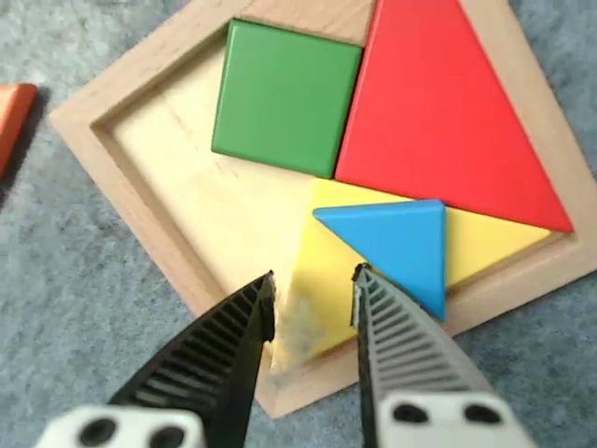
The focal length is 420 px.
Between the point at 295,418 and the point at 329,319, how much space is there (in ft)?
0.157

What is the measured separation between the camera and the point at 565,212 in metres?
0.115

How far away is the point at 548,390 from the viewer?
140 millimetres

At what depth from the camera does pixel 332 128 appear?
11.3 cm

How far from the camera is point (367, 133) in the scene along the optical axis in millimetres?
113

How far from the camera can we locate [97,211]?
0.138m

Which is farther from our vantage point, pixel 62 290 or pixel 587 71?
pixel 62 290

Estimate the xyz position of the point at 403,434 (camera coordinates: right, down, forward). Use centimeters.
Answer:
(1.7, 3.4, 6.8)

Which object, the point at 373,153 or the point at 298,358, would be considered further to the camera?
the point at 298,358

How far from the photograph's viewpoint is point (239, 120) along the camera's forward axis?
115 mm

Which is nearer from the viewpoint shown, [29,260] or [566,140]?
[566,140]

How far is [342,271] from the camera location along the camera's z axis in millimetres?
125

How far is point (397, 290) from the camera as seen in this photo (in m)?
0.110

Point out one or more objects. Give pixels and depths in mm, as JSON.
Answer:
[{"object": "big red triangle", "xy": [447, 120], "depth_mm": 110}, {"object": "yellow triangle", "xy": [485, 246], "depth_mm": 119}, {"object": "light blue triangle", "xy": [397, 243], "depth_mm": 115}, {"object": "green square", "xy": [284, 98], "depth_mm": 112}, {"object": "square wooden tray", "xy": [104, 98], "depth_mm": 119}]

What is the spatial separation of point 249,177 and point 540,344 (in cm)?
10.7

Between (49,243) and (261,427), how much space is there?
0.099m

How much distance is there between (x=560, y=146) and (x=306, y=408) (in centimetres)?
11.5

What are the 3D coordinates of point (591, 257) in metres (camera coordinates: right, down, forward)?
(0.082, 0.009, 0.118)
